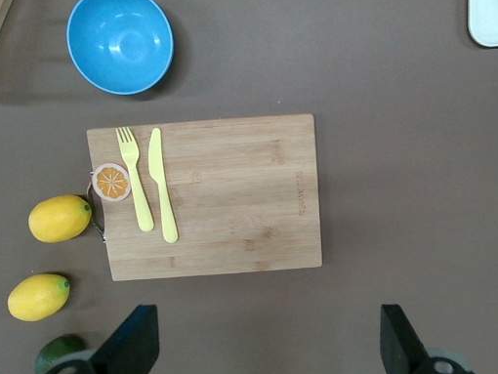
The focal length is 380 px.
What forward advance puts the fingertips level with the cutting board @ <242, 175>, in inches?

About 15.7 in.

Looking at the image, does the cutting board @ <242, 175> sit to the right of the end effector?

no

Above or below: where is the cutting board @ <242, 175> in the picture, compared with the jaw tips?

Above.

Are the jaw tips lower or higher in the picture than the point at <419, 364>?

Higher.

